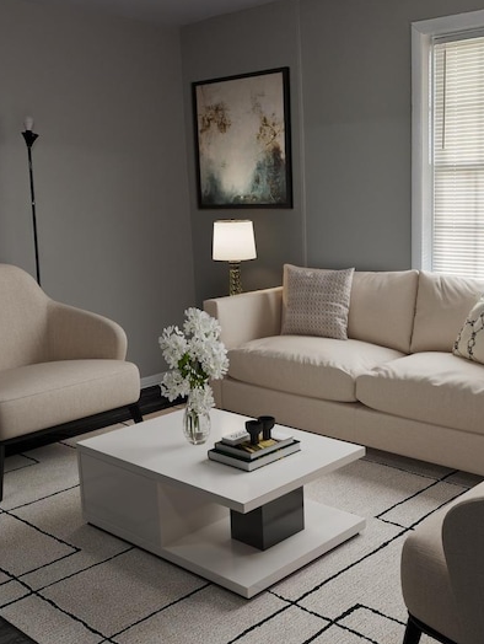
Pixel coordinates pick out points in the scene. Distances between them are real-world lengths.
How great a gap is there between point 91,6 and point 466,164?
2.59 metres

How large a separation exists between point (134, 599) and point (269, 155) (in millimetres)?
3323

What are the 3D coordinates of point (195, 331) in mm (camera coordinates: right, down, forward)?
(-170, 34, 2863)

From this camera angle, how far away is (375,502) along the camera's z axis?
10.8 ft

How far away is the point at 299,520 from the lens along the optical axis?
2915 mm

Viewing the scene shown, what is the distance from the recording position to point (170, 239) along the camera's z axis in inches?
226

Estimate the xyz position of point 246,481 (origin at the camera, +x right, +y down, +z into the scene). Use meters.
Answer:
(0.02, 0.55, 2.65)

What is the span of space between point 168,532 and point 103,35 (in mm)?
3616

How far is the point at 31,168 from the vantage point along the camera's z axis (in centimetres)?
489

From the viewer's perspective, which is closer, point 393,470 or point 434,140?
point 393,470

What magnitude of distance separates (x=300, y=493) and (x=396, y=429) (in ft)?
3.00

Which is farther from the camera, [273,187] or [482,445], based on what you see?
[273,187]

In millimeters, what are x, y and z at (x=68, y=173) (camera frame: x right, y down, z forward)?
(-1138, -975, 5116)

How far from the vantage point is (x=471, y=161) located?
4.27 meters

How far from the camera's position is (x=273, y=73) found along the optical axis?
505 cm

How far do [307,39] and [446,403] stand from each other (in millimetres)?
2647

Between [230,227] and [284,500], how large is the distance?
8.37ft

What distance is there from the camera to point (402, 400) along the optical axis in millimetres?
3589

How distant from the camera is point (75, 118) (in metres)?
5.12

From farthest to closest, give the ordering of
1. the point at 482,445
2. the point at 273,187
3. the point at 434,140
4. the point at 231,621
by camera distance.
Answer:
the point at 273,187, the point at 434,140, the point at 482,445, the point at 231,621

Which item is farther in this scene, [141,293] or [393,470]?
[141,293]

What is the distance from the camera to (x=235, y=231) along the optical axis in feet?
16.5

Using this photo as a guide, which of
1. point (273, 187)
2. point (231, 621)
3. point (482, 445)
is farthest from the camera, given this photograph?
point (273, 187)
